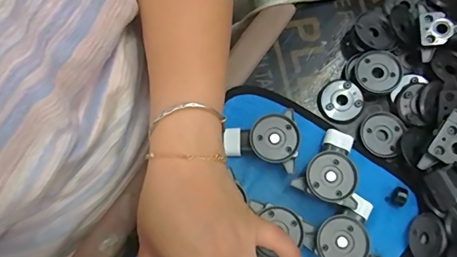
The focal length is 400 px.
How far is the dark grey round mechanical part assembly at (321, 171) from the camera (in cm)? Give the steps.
Endpoints: (351, 136), (310, 194)
Physical size ≈ 6.3 cm
Size in pixels = √((351 − 310)² + (194 − 136)²) = 71 px
Distance = focal length × physical size ÷ size in pixels = 400 × 6.3 ÷ 71 = 35.5 cm
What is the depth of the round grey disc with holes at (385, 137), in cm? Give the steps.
Endpoints: (359, 129), (406, 129)
Physical size ≈ 4.4 cm
Size in pixels = 406 − 359 = 47 px
Distance = focal length × physical size ÷ size in pixels = 400 × 4.4 ÷ 47 = 37.4 cm
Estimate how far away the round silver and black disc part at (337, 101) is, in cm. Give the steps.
Endpoints: (316, 101), (363, 101)
Physical size ≈ 4.4 cm
Size in pixels = 363 − 316 = 47 px
Distance = focal length × physical size ÷ size in pixels = 400 × 4.4 ÷ 47 = 37.4 cm
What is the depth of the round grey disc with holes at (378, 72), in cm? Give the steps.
Endpoints: (354, 71), (402, 71)
Physical size ≈ 4.6 cm
Size in pixels = 402 − 354 = 48 px
Distance = focal length × physical size ÷ size in pixels = 400 × 4.6 ÷ 48 = 38.3 cm
